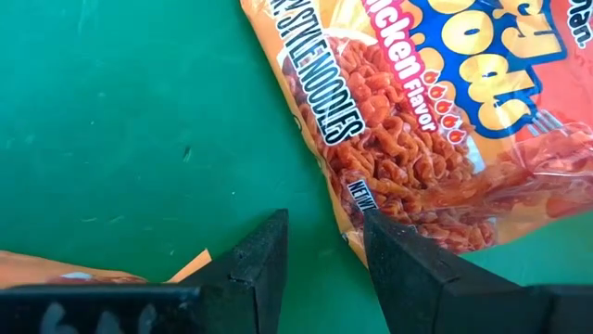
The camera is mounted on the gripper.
| the spot at pixel (104, 81) depth from viewpoint | 4 inches |
| est. distance the spot at pixel (447, 111) to the spot at pixel (104, 81) | 4 inches |
| the spot at pixel (84, 121) depth estimate | 3 inches |
| the spot at pixel (447, 111) z-depth | 4 inches |
| the spot at pixel (199, 199) distance from viewpoint | 4 inches |
